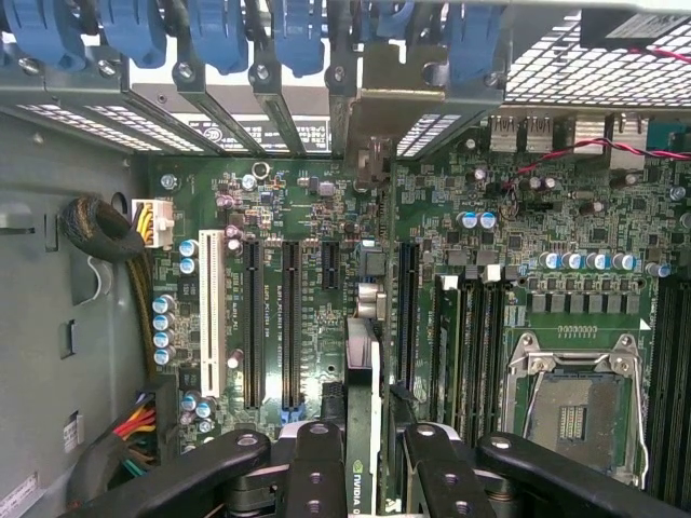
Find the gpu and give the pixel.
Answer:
(362, 372)

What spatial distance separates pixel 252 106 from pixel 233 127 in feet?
0.10

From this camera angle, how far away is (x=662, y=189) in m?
0.23

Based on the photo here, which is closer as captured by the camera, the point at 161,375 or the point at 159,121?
the point at 159,121

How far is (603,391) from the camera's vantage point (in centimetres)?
23.5

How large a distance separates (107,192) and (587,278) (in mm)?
247

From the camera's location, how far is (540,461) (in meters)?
0.09

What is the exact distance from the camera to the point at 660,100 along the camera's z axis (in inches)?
7.00

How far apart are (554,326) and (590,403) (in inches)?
1.94

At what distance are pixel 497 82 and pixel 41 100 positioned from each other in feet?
0.42

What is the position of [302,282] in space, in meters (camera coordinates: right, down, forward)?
(-0.022, 0.010, 0.227)

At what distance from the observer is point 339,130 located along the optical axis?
0.524 ft

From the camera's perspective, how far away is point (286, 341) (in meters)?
0.23

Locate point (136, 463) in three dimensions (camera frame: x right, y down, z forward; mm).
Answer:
(-96, 92, 195)

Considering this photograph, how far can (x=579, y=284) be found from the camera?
9.05 inches

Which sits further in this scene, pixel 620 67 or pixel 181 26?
pixel 620 67

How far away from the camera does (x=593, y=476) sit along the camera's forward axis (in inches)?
3.29

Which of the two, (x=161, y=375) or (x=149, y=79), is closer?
(x=149, y=79)

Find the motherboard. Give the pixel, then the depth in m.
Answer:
(540, 216), 0.226 m
